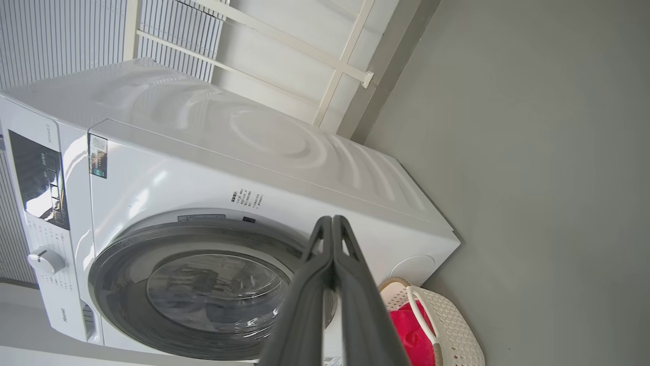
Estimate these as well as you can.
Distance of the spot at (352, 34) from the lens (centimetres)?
Its depth is about 103.9 centimetres.
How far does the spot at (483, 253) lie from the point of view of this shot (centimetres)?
It's about 48.2 centimetres away.
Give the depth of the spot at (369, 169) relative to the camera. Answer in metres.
Approximately 0.588 metres.
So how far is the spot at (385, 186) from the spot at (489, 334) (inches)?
12.9 inches
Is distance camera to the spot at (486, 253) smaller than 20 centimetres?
No.
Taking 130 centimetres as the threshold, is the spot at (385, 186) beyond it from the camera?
No.
